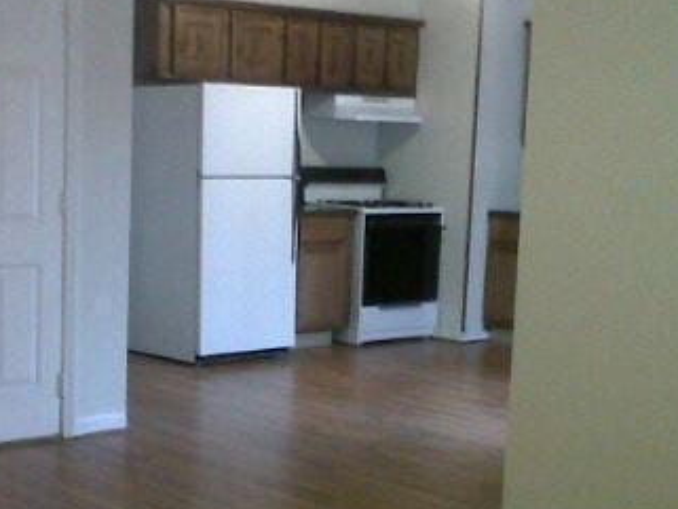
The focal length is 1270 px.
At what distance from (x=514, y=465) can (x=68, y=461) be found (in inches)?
77.7

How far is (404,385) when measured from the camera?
7375 millimetres

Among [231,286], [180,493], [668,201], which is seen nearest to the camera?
[668,201]

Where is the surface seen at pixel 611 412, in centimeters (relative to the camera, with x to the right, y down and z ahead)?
(89, 52, 419)

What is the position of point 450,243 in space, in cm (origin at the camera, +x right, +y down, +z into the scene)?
(79, -7, 915)

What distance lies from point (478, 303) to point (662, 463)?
514cm

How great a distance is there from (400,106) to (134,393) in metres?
3.38

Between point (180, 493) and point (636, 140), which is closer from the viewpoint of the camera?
point (636, 140)

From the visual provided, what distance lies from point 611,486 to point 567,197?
965 millimetres

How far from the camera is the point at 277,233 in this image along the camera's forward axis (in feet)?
26.4

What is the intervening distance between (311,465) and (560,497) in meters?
1.41

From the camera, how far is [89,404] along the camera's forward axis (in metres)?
5.82

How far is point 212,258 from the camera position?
7634 millimetres

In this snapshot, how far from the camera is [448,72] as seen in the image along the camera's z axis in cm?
919

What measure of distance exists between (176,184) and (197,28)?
3.24ft

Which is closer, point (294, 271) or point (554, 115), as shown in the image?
point (554, 115)

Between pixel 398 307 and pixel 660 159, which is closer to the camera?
pixel 660 159

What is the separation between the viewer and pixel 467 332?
9151mm

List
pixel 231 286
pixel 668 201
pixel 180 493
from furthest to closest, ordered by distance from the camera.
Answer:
1. pixel 231 286
2. pixel 180 493
3. pixel 668 201

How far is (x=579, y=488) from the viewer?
4.27m

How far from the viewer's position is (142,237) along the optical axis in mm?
7902

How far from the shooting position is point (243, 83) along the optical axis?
8.16 m

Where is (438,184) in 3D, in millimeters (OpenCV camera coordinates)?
(708, -496, 9266)
